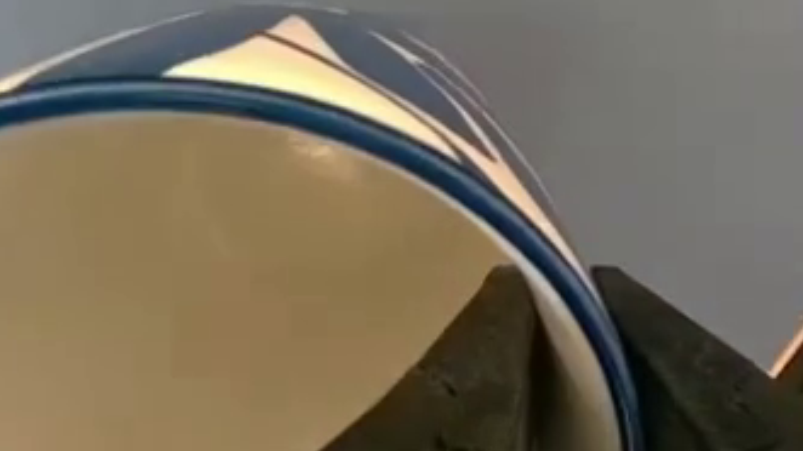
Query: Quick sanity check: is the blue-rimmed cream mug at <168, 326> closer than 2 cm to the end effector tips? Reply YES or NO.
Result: NO
